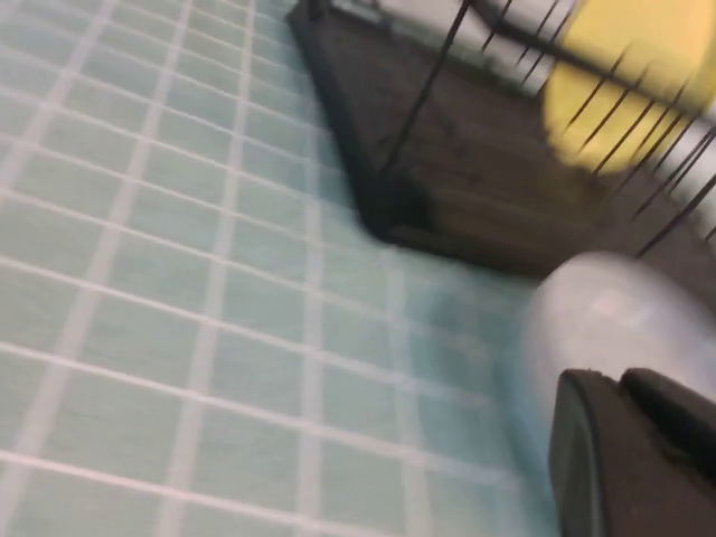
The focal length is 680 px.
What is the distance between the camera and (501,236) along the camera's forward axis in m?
0.428

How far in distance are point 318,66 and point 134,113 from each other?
0.169 metres

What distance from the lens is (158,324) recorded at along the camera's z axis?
276 millimetres

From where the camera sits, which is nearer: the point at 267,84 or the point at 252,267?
the point at 252,267

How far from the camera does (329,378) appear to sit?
0.298 meters

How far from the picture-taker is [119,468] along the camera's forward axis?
221mm

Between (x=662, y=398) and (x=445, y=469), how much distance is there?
0.196m

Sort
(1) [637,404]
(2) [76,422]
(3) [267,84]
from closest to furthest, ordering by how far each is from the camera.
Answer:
1. (1) [637,404]
2. (2) [76,422]
3. (3) [267,84]

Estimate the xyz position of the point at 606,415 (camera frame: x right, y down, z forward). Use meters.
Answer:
(0.035, 0.019, 0.094)

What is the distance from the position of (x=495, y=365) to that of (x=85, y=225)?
8.42 inches

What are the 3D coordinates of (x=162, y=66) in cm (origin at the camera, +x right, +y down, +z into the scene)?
(-12.3, -13.8, 44.8)

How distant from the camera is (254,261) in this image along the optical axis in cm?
33.5

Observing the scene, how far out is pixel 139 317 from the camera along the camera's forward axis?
274mm

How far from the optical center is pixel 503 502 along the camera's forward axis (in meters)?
0.283

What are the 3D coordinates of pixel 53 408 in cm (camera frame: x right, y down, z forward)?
(-9.8, 4.4, 22.6)

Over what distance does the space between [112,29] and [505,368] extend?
33.8 cm

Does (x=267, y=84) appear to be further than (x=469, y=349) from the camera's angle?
Yes

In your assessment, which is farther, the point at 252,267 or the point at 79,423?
the point at 252,267

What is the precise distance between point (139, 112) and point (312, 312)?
0.166 metres

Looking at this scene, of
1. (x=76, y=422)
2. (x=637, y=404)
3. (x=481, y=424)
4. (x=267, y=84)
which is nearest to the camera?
(x=637, y=404)

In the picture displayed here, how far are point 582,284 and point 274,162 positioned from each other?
0.194m

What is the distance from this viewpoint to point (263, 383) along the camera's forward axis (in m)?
0.278

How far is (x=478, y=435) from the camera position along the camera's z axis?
1.027 ft
